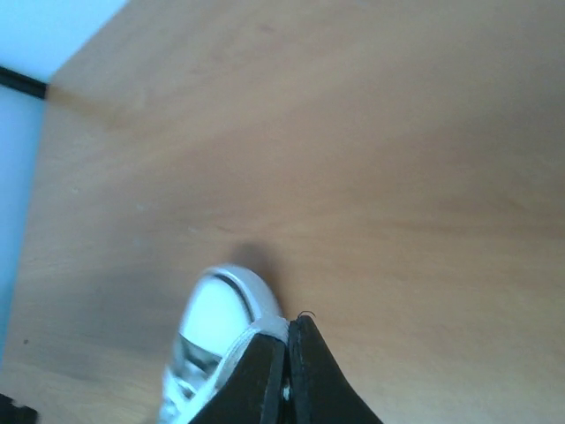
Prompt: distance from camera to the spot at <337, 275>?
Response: 0.228 m

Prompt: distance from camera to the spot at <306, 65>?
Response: 0.276 m

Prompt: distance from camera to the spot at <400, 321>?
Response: 0.199 m

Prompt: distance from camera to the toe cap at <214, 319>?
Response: 0.234 m

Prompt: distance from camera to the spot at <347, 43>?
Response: 0.255 m

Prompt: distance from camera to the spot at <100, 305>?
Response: 0.421 m

